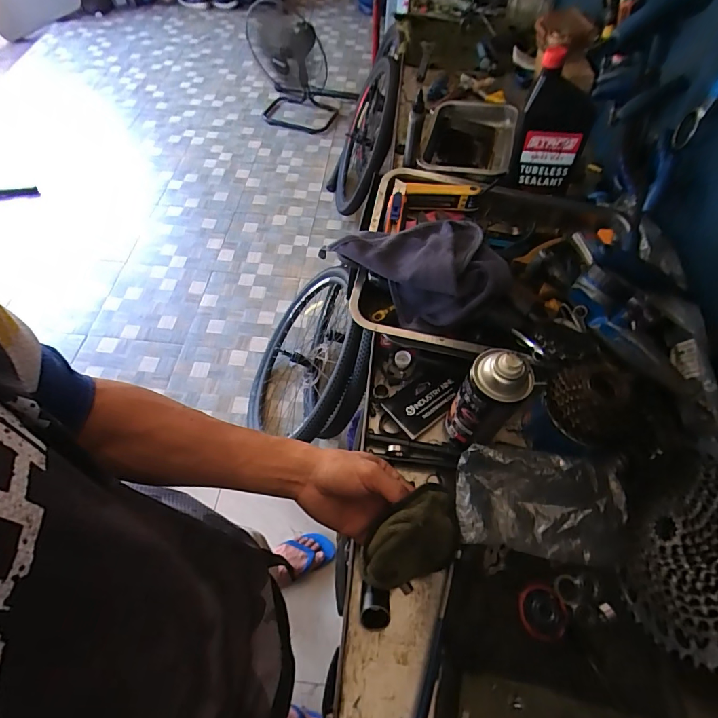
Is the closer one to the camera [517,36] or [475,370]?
[475,370]

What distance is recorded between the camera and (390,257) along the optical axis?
1.767 ft

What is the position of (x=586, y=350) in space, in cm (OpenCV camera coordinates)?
(28.5, -1.1, 52.0)

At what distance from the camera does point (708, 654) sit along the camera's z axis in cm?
35.7

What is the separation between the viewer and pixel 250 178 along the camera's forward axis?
2.188 metres

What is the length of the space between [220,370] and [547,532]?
1.377 metres

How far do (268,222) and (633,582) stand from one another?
1976 mm

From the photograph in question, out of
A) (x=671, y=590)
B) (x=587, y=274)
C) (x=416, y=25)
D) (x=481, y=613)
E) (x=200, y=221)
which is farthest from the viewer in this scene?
(x=200, y=221)

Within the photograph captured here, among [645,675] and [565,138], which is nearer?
[645,675]

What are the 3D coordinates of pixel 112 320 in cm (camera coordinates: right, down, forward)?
(-102.9, -16.0, 172.9)

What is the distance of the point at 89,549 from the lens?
23.4 centimetres

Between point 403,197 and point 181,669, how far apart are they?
59.2 centimetres

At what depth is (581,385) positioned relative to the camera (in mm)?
456

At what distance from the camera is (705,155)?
0.558 m

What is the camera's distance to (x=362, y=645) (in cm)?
43.5

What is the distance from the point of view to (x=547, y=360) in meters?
0.518

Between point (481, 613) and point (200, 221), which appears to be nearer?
point (481, 613)

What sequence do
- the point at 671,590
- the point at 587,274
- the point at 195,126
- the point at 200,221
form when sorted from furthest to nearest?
1. the point at 195,126
2. the point at 200,221
3. the point at 587,274
4. the point at 671,590

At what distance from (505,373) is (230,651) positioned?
0.356 m

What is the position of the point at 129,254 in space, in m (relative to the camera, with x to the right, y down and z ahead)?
(-1.063, -0.485, 1.916)

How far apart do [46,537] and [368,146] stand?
1.971 metres

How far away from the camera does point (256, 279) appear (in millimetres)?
1865

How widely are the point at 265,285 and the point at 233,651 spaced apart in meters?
1.607
